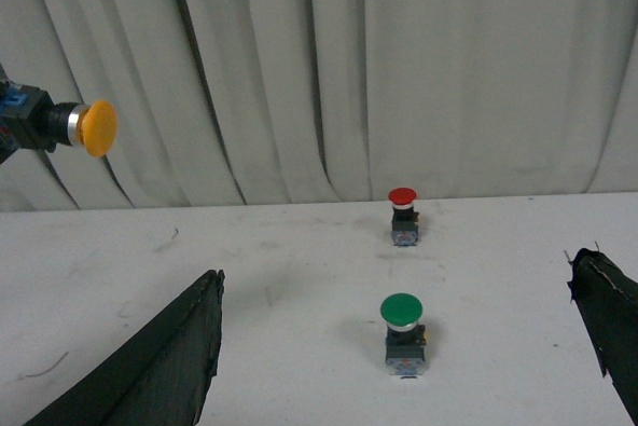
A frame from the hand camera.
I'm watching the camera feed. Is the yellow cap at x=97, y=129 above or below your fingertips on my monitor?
Above.
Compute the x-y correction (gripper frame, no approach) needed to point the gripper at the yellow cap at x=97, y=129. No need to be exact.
Left by 18 cm, down by 5 cm.
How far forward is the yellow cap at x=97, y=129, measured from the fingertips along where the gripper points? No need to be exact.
19 cm.
